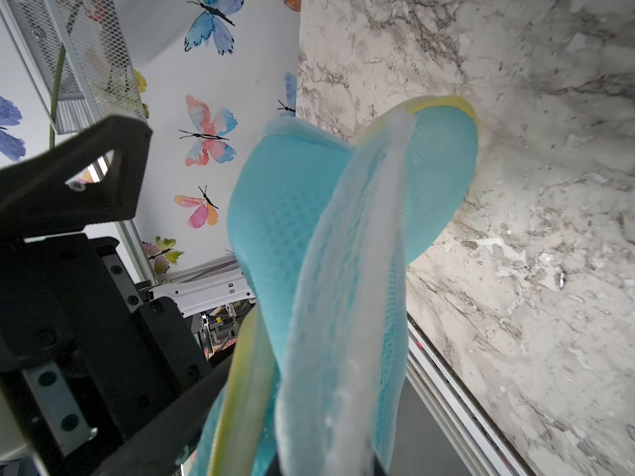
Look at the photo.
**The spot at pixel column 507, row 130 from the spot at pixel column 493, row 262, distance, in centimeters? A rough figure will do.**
12 cm

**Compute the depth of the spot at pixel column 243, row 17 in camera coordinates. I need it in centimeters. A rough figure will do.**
50 cm

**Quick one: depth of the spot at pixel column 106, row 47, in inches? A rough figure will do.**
12 in

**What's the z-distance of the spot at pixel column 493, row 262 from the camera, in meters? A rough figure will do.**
0.27 m

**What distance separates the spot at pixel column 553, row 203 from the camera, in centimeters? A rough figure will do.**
21 cm

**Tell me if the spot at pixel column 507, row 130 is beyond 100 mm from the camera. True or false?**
true

